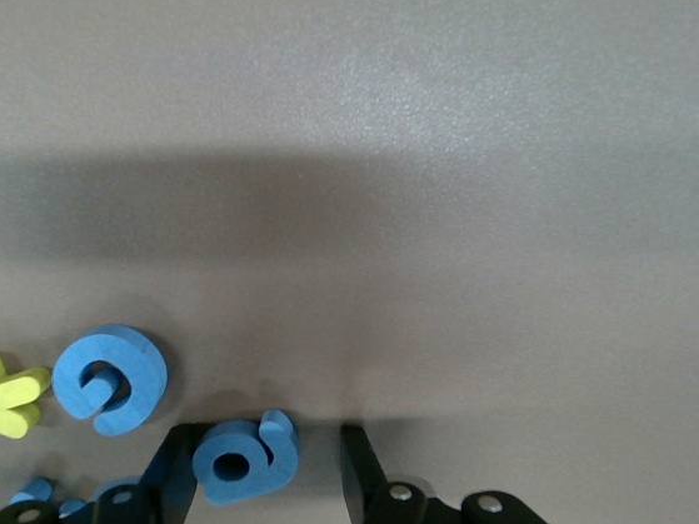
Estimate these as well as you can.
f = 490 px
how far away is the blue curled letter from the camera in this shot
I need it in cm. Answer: approximately 14.6 cm
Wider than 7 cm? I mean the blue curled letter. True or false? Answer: false
